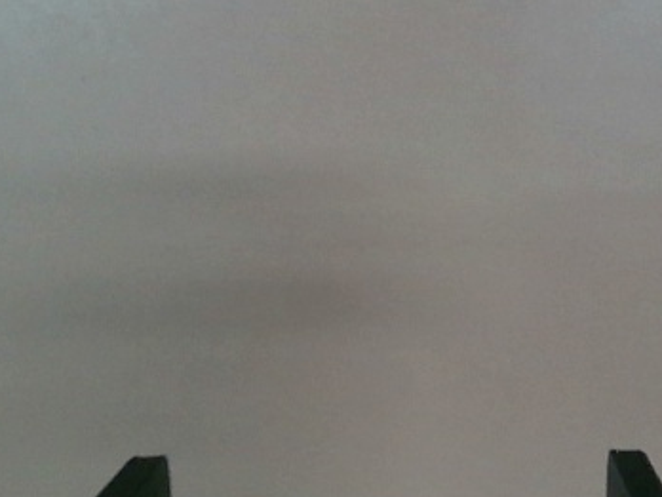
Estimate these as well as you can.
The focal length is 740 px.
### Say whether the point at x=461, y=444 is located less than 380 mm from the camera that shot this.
No

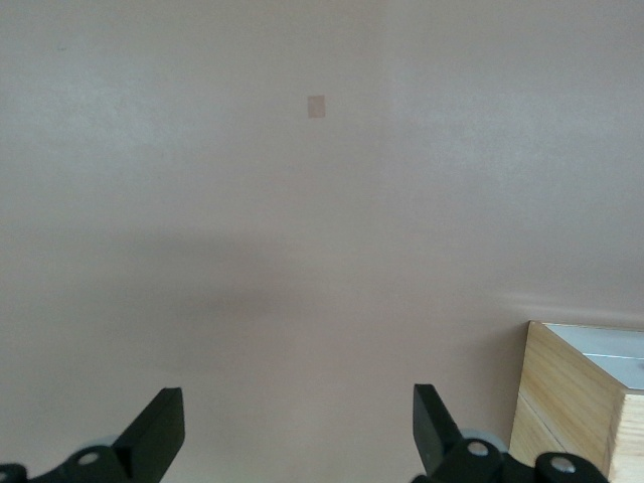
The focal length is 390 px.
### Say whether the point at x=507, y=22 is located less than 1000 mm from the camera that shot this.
Yes

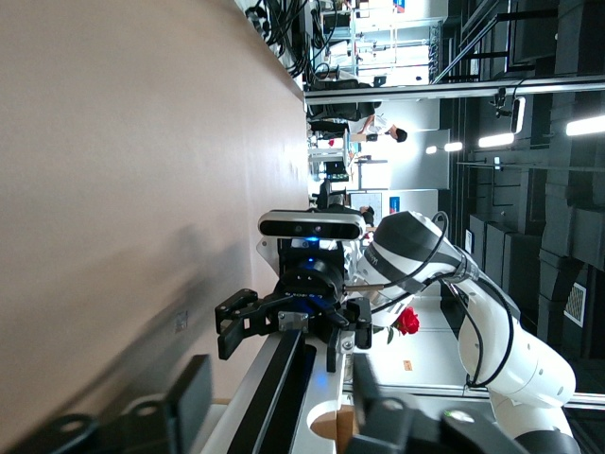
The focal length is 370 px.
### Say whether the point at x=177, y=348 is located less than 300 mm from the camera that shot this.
No

